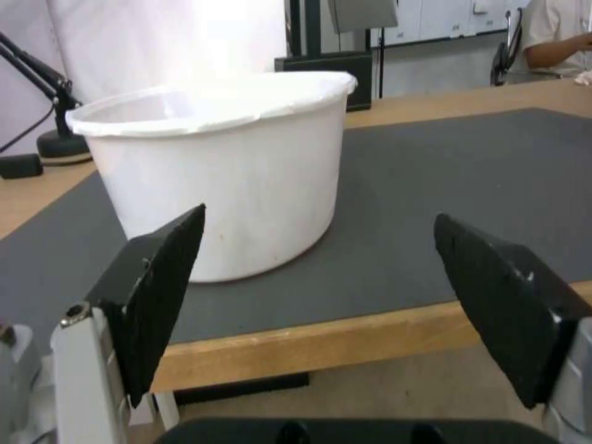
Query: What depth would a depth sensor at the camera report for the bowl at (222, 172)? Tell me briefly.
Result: Looks like 18.6 cm.
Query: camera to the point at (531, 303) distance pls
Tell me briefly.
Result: Approximately 7.7 cm.
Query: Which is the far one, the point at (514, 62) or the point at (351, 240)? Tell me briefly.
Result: The point at (514, 62) lies farther out.
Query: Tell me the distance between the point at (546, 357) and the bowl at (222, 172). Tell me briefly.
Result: My estimate is 16.3 cm.
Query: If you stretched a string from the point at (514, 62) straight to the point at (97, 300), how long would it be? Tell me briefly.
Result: Around 244.9 cm, point to point.
